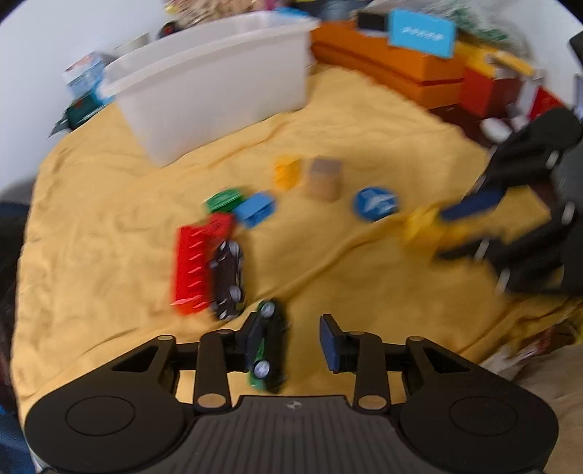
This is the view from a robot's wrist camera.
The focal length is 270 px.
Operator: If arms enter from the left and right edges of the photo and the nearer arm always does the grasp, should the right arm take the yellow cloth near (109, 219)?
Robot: no
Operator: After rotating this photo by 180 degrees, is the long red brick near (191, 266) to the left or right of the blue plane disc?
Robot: right
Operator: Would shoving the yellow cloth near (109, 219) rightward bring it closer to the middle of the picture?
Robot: yes
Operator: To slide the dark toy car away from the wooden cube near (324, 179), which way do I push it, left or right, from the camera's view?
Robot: left
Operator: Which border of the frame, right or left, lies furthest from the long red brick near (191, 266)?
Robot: right
